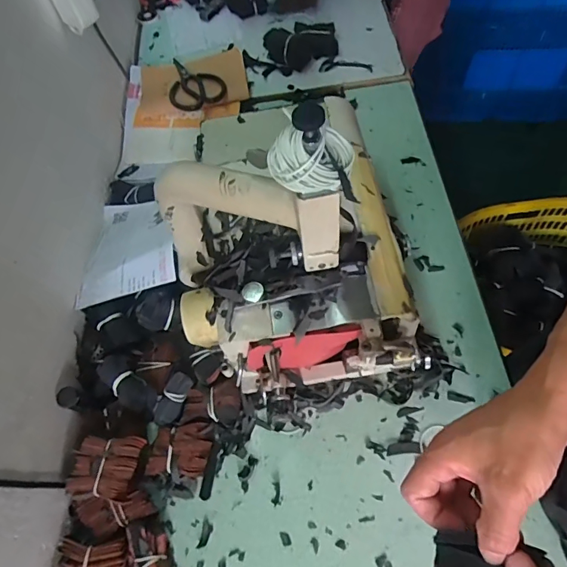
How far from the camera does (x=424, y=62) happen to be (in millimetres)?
1557

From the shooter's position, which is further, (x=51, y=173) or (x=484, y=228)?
(x=484, y=228)

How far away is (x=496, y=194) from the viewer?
172.4cm

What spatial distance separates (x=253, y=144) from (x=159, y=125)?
0.30 meters

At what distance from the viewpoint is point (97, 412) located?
55.2cm

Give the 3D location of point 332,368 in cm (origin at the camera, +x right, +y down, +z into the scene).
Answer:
(6.3, 11.0, 56.8)

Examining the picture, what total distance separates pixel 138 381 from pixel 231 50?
651 millimetres

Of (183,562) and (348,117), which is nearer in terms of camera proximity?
(183,562)

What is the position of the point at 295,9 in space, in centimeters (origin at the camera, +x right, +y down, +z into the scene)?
(2.6, -58.0, 92.6)

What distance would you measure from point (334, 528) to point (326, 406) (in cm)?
13.6

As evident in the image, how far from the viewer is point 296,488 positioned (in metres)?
0.52

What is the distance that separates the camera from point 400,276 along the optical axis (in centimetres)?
48.8

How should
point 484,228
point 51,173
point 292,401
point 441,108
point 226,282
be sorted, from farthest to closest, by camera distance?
1. point 441,108
2. point 484,228
3. point 51,173
4. point 292,401
5. point 226,282

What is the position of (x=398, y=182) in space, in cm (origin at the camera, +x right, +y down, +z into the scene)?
(18.7, -16.3, 71.1)

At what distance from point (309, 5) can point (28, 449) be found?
963 millimetres

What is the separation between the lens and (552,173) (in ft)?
5.39

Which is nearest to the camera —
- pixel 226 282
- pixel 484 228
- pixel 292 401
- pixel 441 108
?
pixel 226 282

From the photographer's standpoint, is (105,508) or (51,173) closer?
(105,508)

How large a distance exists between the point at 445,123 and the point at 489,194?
12.90 inches

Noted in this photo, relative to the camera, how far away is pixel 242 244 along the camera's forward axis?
1.683ft

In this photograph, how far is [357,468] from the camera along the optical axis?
524 mm

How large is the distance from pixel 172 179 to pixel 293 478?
37.0 cm

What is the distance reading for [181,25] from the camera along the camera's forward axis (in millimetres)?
931
